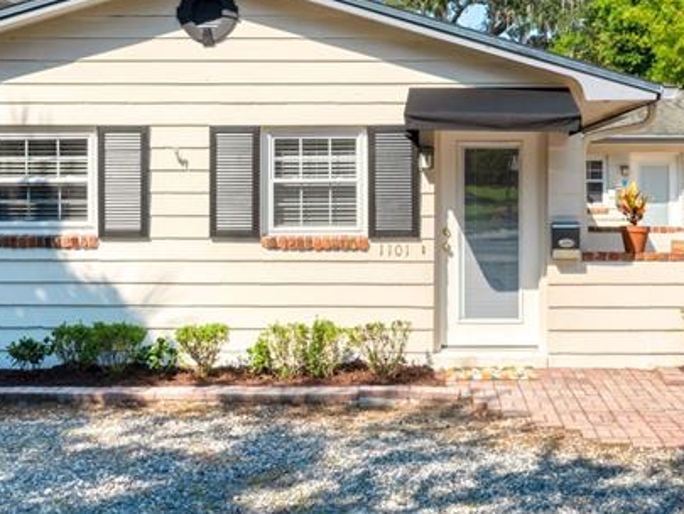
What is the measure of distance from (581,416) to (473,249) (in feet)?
8.04

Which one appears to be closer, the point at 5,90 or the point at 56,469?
the point at 56,469

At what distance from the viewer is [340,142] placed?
869 centimetres

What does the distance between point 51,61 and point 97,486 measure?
4.72 meters

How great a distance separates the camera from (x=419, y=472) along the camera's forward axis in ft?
18.7

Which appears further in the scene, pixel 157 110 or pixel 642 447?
pixel 157 110

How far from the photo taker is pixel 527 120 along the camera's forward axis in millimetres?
7611

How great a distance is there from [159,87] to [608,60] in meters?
29.6

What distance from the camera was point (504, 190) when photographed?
342 inches

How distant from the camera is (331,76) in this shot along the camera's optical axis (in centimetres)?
861

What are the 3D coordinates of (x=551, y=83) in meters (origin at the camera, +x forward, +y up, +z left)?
(8.20, 1.61, -1.95)

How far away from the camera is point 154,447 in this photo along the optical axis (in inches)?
262

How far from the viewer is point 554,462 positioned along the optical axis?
5767 millimetres

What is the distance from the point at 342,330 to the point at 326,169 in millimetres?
1525

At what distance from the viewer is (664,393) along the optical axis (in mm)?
7411

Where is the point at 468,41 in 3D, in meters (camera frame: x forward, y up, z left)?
(8.16, 1.96, -1.17)

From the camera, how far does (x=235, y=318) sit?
29.0 feet

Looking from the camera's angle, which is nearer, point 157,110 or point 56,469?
point 56,469

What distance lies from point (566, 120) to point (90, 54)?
4.50 metres

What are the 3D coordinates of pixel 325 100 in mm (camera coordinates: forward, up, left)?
(8622, 1462, 122)

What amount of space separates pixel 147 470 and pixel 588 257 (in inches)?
174
